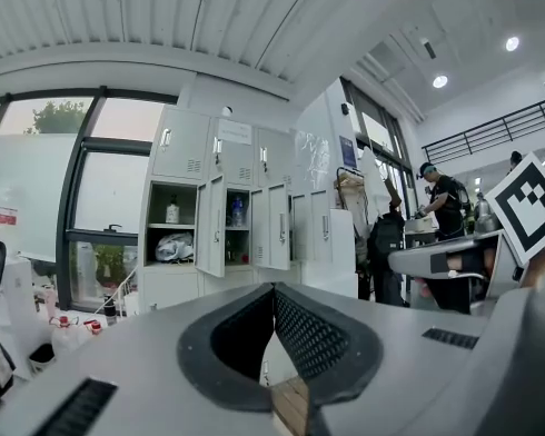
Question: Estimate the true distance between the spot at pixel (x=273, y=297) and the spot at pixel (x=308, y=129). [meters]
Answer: ~2.183 meters

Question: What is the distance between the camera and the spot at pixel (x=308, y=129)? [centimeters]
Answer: ~190.1 centimeters

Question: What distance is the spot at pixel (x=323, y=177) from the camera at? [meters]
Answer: ~1.356 meters

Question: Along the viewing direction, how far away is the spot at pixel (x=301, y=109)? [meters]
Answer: ~1.899 meters

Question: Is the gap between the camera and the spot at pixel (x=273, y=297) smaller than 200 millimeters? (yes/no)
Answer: yes

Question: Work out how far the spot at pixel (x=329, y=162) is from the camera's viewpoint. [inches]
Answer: ~56.0 inches

